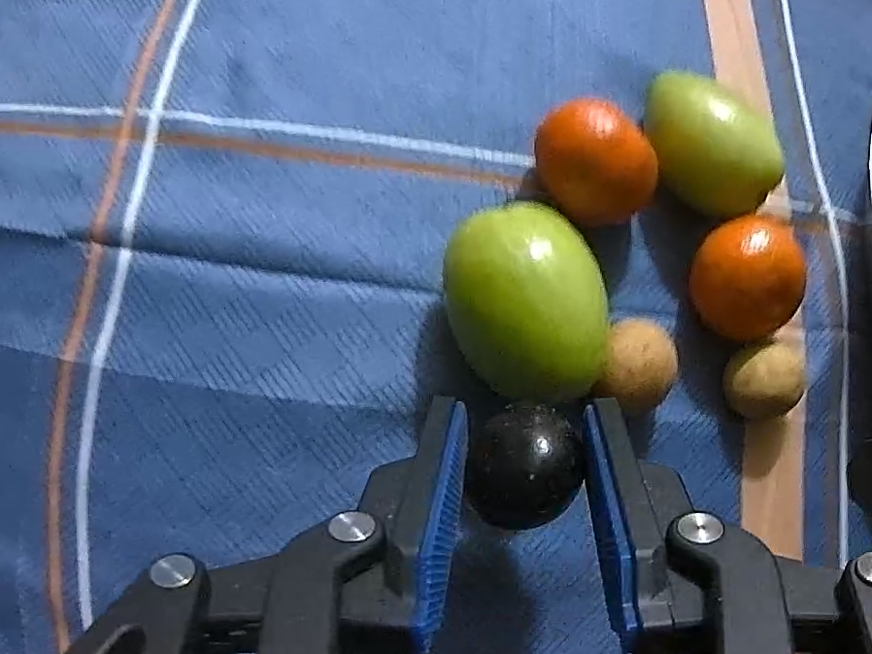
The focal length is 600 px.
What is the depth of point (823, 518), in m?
0.17
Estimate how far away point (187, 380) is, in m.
0.14
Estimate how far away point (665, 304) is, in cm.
17.9
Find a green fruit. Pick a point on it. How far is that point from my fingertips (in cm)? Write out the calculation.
Where the fingertips would meet: pixel (514, 412), depth ≈ 13.1 cm
Green fruit: pixel (523, 298), depth ≈ 13.3 cm
Ahead = object depth − fingertip depth = 13.3 − 13.1 = 0.2 cm
Right of the fingertips ≈ 0.2 cm
Down from the fingertips ≈ -2.5 cm
Straight-line distance = √(ahead² + right² + down²) = √(0.2² + 0.2² + (-2.5)²) = 2.5 cm
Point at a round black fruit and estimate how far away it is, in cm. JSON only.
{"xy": [523, 464], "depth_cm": 11.0}
